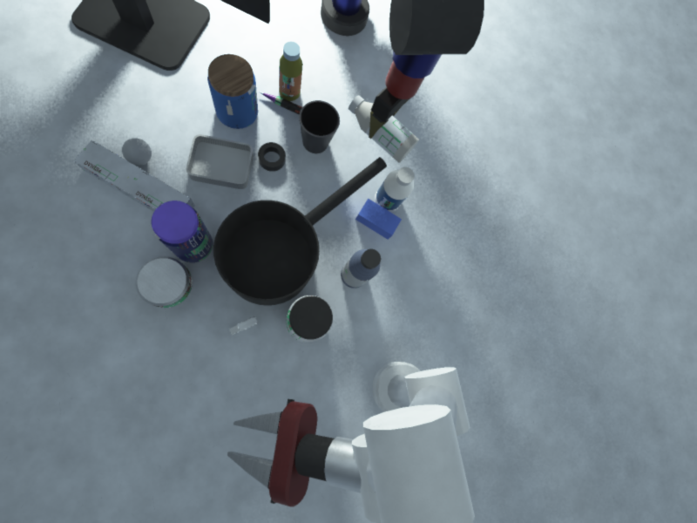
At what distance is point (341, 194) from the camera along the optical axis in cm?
67.9

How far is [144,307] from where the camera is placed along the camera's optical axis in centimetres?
68.8

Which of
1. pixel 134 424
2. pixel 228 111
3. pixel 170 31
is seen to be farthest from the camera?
pixel 170 31

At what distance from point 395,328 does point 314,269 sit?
8.26 inches

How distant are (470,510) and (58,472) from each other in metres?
0.642

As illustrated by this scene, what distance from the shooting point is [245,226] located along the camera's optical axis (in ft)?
2.441

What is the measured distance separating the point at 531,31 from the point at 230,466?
1.148m

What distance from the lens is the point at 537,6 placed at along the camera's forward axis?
3.252 ft

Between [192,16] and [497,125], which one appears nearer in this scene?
[192,16]

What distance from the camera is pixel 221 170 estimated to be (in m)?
0.760

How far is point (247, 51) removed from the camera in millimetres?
825

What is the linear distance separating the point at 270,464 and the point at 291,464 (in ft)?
0.132

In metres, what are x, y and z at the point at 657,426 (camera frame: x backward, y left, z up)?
(-0.809, -0.627, -0.335)

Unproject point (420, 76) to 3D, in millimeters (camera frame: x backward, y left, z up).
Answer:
(-538, -97, 250)

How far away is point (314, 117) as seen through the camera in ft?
2.535

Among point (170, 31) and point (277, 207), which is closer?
point (277, 207)

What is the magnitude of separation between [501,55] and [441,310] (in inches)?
24.77

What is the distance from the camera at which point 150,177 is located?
0.699 meters

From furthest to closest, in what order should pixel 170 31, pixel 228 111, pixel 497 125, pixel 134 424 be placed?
pixel 497 125 > pixel 170 31 > pixel 228 111 > pixel 134 424

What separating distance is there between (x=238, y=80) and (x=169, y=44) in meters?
0.233

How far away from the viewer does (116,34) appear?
77.2cm

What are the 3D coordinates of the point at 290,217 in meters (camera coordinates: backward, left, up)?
(-0.717, 0.104, 0.079)

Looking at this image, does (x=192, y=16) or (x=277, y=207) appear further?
(x=192, y=16)
